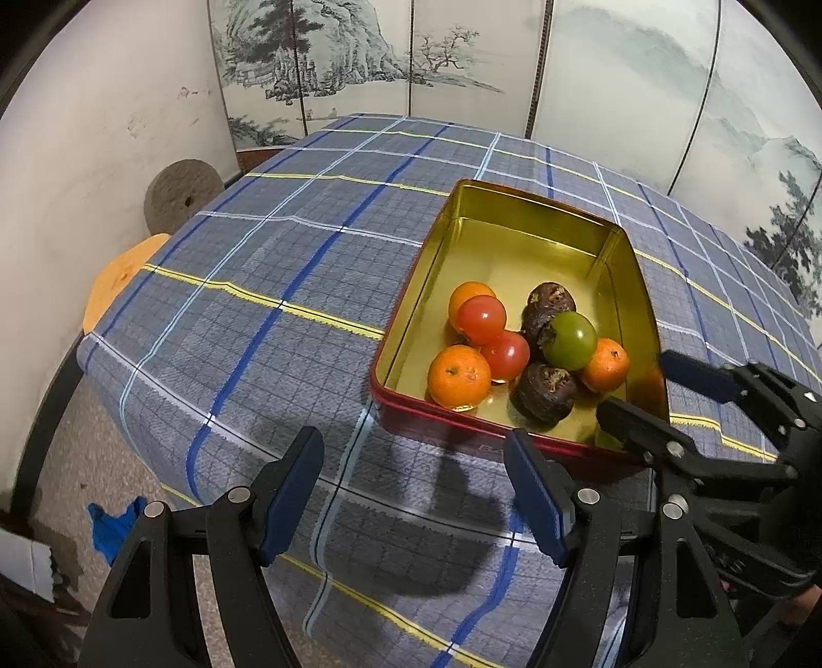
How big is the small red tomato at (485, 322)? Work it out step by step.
True size ≈ 2.7 cm
Edge pixels: (466, 300), (497, 336)
Apparent size = √((497 - 466)² + (336 - 300)²) = 48 px
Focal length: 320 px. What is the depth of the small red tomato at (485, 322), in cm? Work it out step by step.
Distance = focal length · true size / apparent size = 320 · 2.7 / 48 = 18.0 cm
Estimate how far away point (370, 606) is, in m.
0.129
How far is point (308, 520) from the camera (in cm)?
15.2
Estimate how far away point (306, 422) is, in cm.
18.7
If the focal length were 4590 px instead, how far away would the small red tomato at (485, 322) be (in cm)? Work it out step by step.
Distance = focal length · true size / apparent size = 4590 · 2.7 / 48 = 258.2 cm
